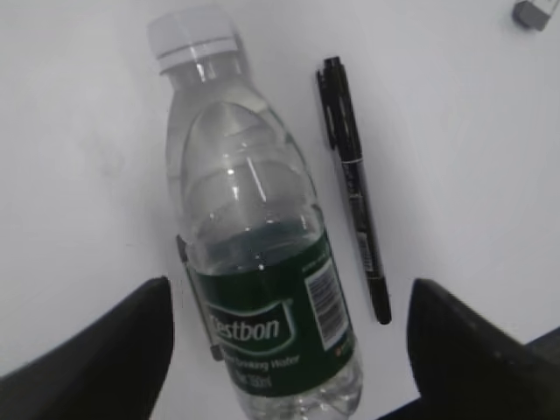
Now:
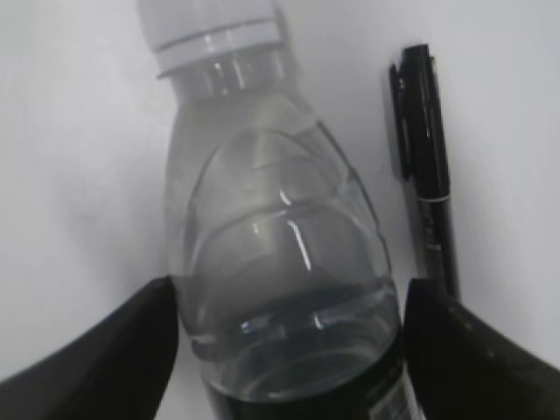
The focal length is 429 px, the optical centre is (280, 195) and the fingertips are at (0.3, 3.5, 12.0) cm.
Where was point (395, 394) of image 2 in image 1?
[322, 273]
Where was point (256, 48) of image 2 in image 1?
[222, 54]
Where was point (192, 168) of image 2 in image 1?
[183, 126]
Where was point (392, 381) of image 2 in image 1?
[320, 264]
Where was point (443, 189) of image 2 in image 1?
[357, 153]
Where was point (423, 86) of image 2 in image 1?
[338, 83]
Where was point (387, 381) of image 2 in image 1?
[316, 263]
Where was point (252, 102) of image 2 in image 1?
[221, 86]
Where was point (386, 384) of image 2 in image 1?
[316, 265]
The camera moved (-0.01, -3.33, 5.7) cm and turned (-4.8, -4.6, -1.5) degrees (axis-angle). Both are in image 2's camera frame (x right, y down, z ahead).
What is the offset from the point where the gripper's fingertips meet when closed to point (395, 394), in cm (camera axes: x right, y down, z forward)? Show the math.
Same point in image 1: (322, 273)
Lens distortion: small
With the camera's turn undone = (322, 273) rotated by (4.8, 4.6, 1.5) degrees = (355, 238)
Shift in y = 238 - 394 = -156 px
Pixels from centre = 238 - 195 = 43 px
Depth = (focal length * move down - pixels from centre * move ahead) / shift = (429 * (-3.33) - 43 * 5.7) / (-156) = (-1428.57 - 245.1) / (-156) = -1673.67 / (-156) = 10.7 cm
Right of the camera = (x - centre x) * depth / focal length = (395 - 280) * 10.7 / 429 = 2.9 cm
Down from the camera = (y - centre y) * depth / focal length = (394 - 195) * 10.7 / 429 = 5.0 cm
From the fingertips = (right, down, depth) - fingertips = (2.9, 5.0, 10.7) - (0.3, 3.5, 12.0) = (2.6, 1.5, -1.3) cm
If I closed now, would that point be between the fingertips? maybe
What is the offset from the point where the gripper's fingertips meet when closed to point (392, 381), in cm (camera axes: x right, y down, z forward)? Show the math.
Same point in image 1: (320, 264)
Lens distortion: small
With the camera's turn undone = (320, 264) rotated by (4.8, 4.6, 1.5) degrees = (353, 230)
Shift in y = 230 - 381 = -151 px
Pixels from centre = 230 - 195 = 35 px
Depth = (focal length * move down - pixels from centre * move ahead) / shift = (429 * (-3.33) - 35 * 5.7) / (-151) = (-1428.57 - 199.5) / (-151) = -1628.07 / (-151) = 10.8 cm
Right of the camera = (x - centre x) * depth / focal length = (392 - 280) * 10.8 / 429 = 2.8 cm
Down from the camera = (y - centre y) * depth / focal length = (381 - 195) * 10.8 / 429 = 4.7 cm
From the fingertips = (right, down, depth) - fingertips = (2.8, 4.7, 10.8) - (0.3, 3.5, 12.0) = (2.5, 1.2, -1.2) cm
If I closed now, would that point be between the fingertips? maybe
